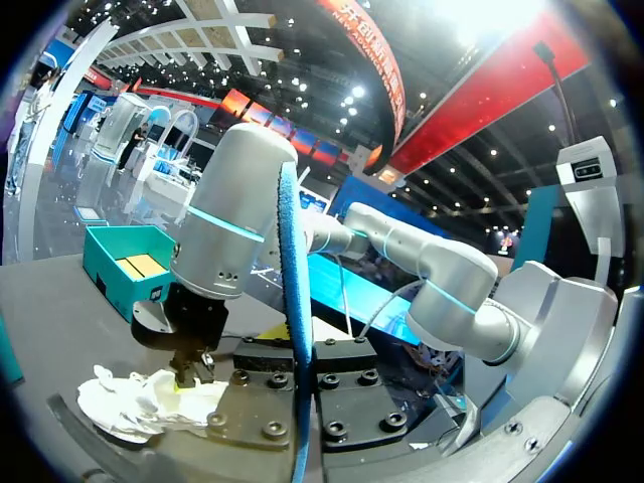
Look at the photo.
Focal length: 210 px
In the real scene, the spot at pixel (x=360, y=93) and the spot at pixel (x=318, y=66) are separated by 4.0 ft, point to point.
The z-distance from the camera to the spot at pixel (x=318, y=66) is 12.8 ft.
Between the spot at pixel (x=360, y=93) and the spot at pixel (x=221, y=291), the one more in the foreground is the spot at pixel (x=221, y=291).
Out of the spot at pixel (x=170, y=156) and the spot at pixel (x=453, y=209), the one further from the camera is the spot at pixel (x=453, y=209).
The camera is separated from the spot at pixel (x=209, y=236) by 0.6 ft.
